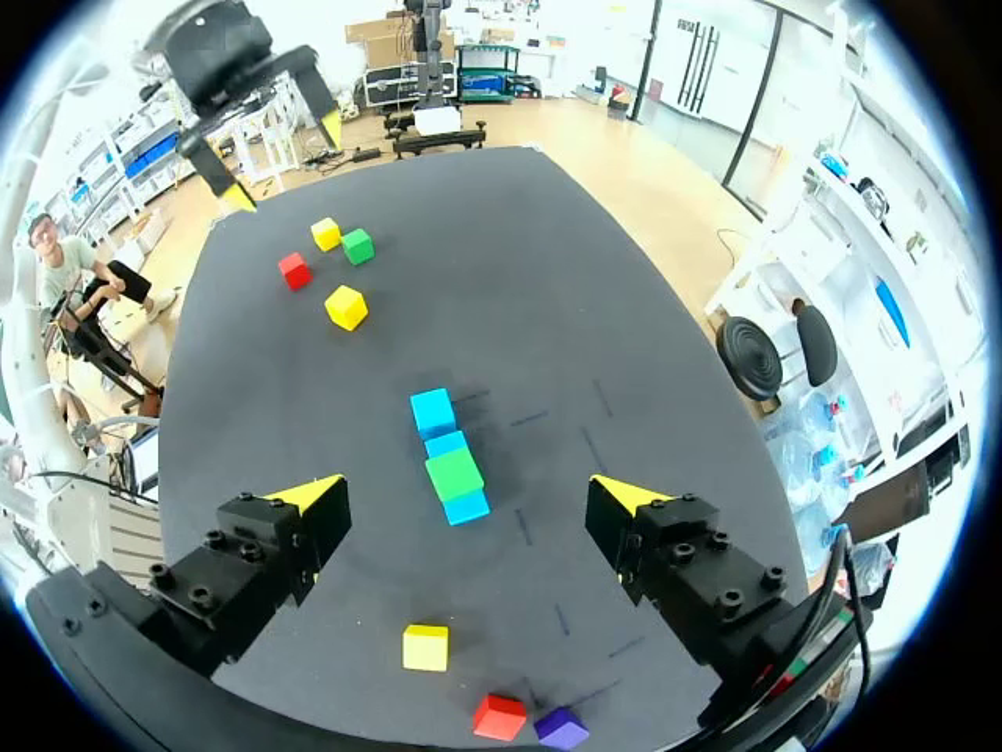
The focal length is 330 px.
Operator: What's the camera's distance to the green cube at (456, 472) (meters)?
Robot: 0.205 m or so.
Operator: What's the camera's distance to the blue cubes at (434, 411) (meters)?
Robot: 0.258 m or so.
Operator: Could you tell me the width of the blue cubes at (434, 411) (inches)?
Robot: I'd say 1.2 in.
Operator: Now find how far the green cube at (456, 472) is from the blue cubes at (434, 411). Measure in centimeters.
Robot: Roughly 6.5 cm.
